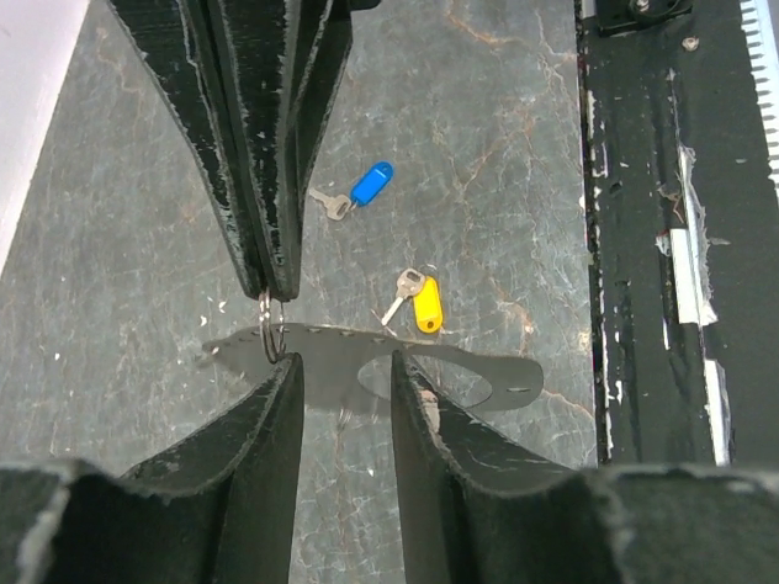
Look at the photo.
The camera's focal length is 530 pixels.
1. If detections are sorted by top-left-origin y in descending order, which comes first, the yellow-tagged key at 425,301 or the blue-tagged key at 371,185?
the yellow-tagged key
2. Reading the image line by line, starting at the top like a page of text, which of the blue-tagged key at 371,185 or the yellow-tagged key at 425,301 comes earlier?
the blue-tagged key
